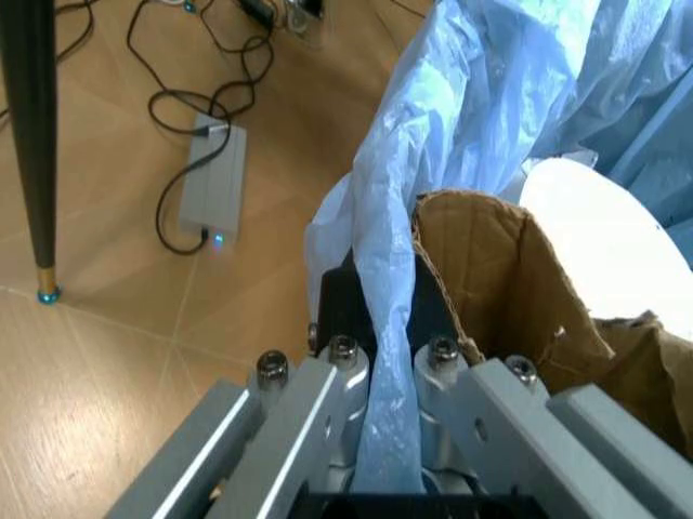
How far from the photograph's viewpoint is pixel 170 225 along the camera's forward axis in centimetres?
84.3

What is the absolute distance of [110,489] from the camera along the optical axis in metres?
0.632

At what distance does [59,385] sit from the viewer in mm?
651

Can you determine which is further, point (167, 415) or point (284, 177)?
point (284, 177)

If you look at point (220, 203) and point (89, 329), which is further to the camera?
point (220, 203)

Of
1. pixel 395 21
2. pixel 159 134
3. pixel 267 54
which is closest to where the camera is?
pixel 159 134

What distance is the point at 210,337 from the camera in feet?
2.605

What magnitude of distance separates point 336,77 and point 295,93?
8.05 inches

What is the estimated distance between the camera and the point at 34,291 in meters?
0.684

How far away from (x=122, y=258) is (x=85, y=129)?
0.277 meters

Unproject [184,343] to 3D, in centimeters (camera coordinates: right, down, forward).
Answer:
(-35.3, 12.8, 76.8)

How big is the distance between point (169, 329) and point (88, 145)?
15.54 inches

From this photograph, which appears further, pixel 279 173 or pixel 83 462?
pixel 279 173

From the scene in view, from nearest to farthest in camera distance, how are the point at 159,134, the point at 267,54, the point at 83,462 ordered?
1. the point at 83,462
2. the point at 159,134
3. the point at 267,54

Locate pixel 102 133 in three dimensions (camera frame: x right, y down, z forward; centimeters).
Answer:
(-59.4, -24.2, 84.8)

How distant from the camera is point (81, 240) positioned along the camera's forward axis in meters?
0.752

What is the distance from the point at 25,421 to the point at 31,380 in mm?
54

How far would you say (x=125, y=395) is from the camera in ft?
2.263

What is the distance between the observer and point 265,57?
1181 mm

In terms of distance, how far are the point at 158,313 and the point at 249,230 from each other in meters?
0.269

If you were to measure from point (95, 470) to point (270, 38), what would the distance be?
107.3cm

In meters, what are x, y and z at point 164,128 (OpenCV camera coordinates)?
(-0.480, -0.273, 0.924)

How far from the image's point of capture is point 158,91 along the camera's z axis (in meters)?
0.956
